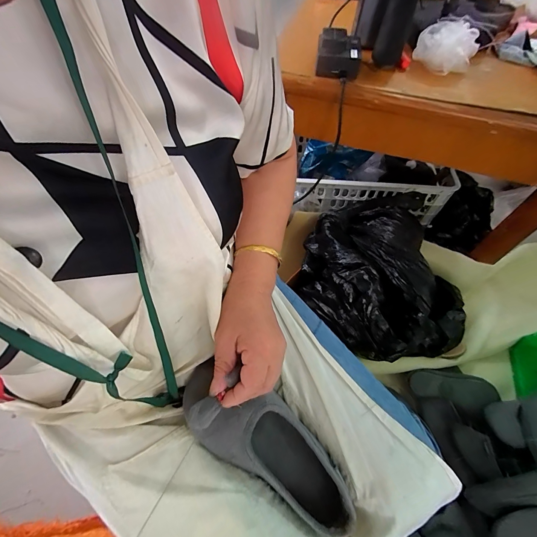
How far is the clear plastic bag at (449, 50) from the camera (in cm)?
49.9
